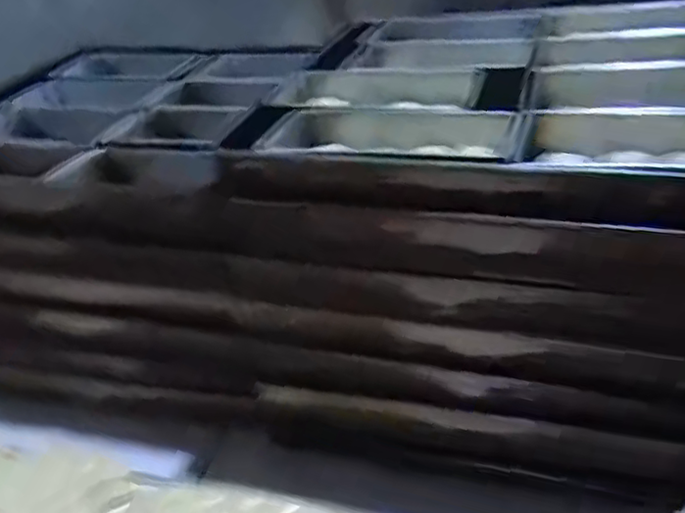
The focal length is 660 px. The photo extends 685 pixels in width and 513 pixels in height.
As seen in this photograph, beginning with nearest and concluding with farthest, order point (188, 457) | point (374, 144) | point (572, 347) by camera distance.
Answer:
1. point (572, 347)
2. point (374, 144)
3. point (188, 457)

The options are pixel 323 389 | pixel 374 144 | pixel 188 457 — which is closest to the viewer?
pixel 374 144

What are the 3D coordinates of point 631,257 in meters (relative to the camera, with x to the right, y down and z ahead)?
(0.213, 0.001, 0.482)

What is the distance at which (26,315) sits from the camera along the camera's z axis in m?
0.790

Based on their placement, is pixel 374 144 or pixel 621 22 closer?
pixel 374 144

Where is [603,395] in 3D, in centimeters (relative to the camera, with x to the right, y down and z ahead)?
(23.2, 12.3, 58.1)

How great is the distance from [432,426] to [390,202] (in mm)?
265

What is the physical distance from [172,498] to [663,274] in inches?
22.23

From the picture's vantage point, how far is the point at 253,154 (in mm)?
557

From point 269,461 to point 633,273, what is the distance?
47.5 cm

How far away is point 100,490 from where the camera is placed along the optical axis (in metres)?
0.770

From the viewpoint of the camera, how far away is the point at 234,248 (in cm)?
69.9

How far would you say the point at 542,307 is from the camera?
0.537 m

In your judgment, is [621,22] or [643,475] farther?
[621,22]

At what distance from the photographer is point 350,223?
1.821 feet

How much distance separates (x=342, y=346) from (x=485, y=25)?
516mm

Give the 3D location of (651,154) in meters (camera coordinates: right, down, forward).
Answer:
(0.257, -0.085, 0.545)

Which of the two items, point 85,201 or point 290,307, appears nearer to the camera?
point 290,307

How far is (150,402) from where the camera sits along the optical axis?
0.808m

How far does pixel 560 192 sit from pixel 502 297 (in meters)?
0.104

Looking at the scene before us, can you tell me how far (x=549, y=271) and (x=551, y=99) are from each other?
25.6cm

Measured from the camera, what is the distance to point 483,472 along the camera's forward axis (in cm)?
68.8

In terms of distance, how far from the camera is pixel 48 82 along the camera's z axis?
105.8 centimetres
